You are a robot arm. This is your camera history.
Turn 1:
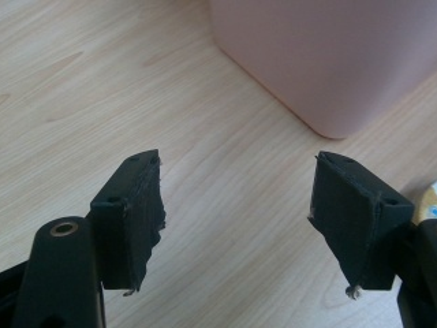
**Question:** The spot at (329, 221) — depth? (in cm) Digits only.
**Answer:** 9.5

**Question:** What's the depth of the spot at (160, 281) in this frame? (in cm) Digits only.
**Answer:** 17.9

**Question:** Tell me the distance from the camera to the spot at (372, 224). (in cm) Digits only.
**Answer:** 7.5

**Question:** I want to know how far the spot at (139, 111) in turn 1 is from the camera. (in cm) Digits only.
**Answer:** 23.4

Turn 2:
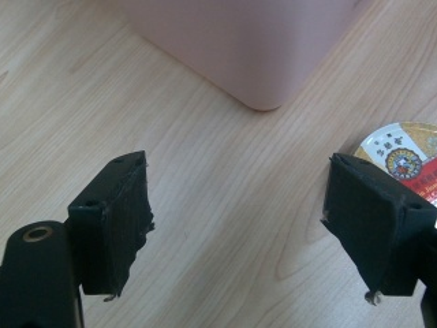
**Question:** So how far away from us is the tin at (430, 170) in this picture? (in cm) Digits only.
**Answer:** 16.0

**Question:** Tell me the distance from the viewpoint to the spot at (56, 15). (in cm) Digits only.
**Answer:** 26.4

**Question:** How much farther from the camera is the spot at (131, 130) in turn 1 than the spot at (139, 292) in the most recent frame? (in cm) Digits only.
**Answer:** 4.0

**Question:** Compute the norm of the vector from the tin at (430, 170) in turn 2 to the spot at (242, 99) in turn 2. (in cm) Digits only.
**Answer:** 11.5

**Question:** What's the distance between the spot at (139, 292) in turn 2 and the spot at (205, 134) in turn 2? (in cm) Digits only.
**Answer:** 11.3

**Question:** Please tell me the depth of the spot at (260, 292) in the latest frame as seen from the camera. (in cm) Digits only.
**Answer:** 17.6

